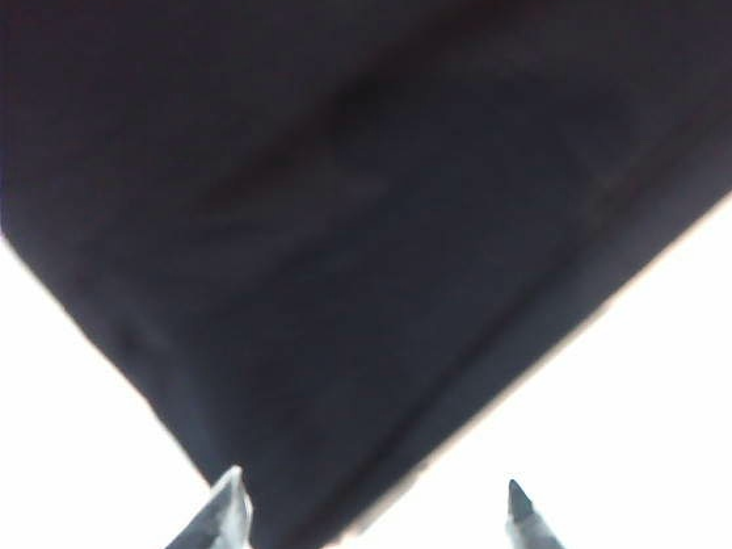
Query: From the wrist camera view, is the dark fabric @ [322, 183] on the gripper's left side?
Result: Yes.
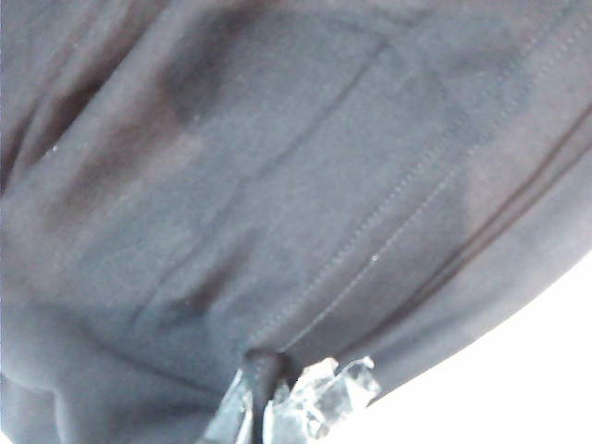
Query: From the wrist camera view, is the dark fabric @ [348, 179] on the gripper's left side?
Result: No.
